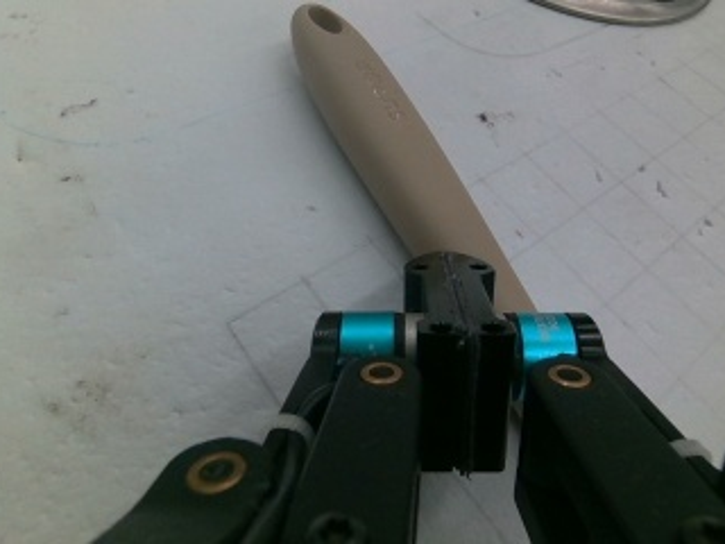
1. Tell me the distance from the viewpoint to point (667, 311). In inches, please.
5 inches
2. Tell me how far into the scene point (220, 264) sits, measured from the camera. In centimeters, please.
12 centimeters
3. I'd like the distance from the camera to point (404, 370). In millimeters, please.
69 millimeters
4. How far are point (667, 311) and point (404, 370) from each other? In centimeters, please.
9 centimeters
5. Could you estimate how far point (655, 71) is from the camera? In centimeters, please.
18 centimeters
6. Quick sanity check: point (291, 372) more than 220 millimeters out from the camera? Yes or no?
no
